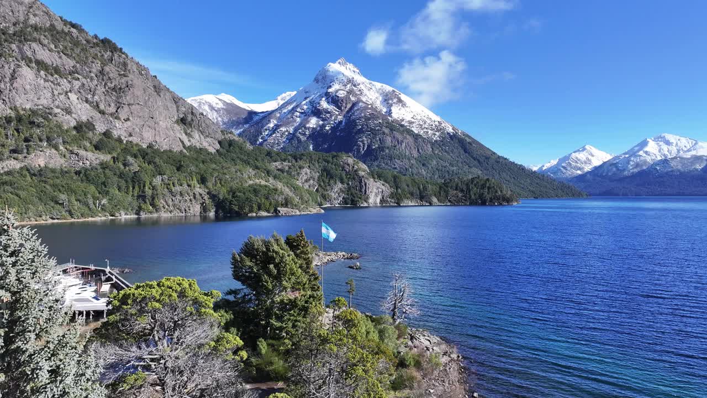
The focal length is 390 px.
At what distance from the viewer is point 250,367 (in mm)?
30984

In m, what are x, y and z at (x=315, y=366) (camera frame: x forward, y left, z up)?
(21.47, 2.13, -9.31)

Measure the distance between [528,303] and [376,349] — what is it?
35.6 meters

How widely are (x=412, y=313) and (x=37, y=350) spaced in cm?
4179

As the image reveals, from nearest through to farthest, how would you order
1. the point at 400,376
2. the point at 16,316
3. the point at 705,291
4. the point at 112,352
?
the point at 16,316
the point at 112,352
the point at 400,376
the point at 705,291

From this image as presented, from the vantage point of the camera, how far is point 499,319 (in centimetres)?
4719

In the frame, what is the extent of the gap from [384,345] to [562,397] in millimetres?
14409

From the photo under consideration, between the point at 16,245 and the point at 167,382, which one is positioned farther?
the point at 167,382

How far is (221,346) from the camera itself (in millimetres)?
25641

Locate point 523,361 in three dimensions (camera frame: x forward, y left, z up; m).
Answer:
(36.38, -16.04, -15.26)

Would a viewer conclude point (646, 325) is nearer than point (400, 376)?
No

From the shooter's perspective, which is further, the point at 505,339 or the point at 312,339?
the point at 505,339

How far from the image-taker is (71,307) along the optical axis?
51.4ft

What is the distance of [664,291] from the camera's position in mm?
56094

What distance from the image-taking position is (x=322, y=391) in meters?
20.7

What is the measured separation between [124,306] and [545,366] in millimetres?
34708

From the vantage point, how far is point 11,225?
14219 mm

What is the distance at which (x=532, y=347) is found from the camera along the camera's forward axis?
3894 cm

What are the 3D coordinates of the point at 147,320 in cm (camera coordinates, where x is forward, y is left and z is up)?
(2423, 1290, -764)

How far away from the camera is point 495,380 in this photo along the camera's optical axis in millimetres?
33500

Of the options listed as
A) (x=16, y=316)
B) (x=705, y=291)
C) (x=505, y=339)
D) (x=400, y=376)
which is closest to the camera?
(x=16, y=316)

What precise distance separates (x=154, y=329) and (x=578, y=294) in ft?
181

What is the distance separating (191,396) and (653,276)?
7282 cm
